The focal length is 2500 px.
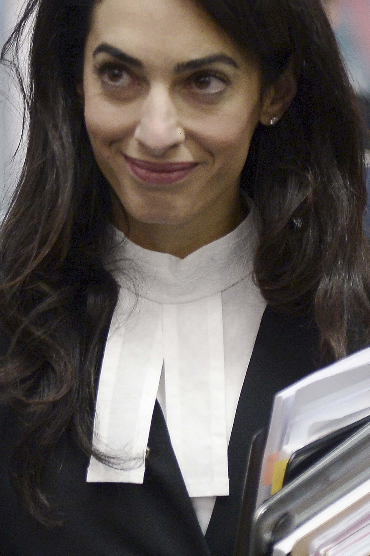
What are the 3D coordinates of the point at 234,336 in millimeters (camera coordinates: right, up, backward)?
(59, -69, -2969)

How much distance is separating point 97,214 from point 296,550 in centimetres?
97

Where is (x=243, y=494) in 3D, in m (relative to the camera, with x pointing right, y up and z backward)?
(0.05, -0.20, -2.25)

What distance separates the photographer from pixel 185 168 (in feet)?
8.98

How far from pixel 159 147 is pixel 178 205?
15 cm

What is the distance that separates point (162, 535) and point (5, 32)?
1.51 m

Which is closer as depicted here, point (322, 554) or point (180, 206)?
point (322, 554)

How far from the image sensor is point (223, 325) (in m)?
2.96

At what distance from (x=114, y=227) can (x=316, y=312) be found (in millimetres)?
298

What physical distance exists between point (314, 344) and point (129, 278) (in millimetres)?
238

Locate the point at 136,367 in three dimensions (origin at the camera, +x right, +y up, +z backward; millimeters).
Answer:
(-56, -103, -2889)

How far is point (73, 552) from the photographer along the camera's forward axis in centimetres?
275

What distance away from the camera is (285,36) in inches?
111

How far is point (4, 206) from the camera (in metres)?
3.21

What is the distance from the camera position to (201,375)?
9.48ft

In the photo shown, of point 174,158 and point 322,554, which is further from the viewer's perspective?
point 174,158

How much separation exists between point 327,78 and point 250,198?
216 mm

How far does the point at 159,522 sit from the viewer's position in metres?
2.76

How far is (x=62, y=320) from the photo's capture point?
2907mm

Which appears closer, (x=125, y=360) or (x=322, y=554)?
(x=322, y=554)

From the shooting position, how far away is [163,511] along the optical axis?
2770 mm
